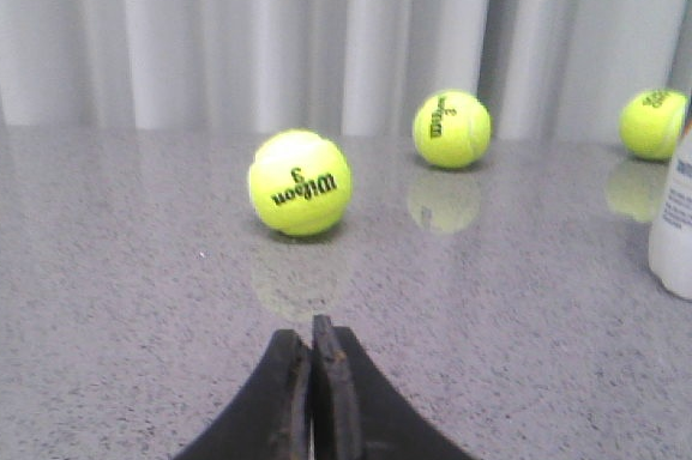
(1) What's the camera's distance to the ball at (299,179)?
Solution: 36.2 centimetres.
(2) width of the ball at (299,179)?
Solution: 6.7 centimetres.
